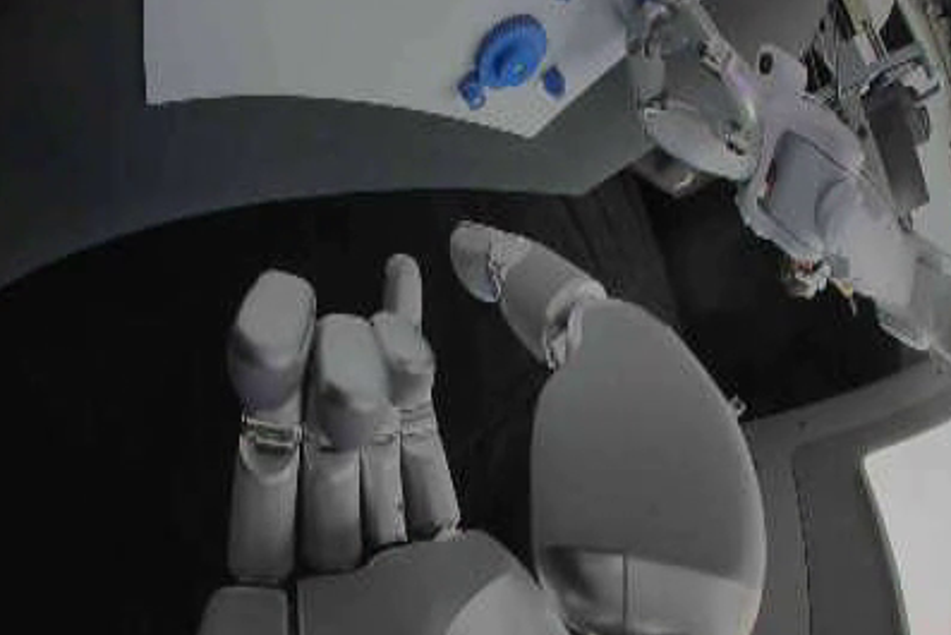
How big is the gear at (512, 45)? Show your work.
Actual size: about 4.5 cm
Endpoints: (512, 17), (512, 85)
Apparent size = 85 - 17 = 68 px
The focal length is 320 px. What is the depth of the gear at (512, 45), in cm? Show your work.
Depth = focal length * actual size / apparent size = 320 * 4.5 / 68 = 21.2 cm
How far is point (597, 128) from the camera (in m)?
0.440
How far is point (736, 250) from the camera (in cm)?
197.2
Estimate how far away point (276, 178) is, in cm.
24.2
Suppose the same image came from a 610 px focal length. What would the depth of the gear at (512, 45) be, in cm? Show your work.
Depth = focal length * actual size / apparent size = 610 * 4.5 / 68 = 40.4 cm
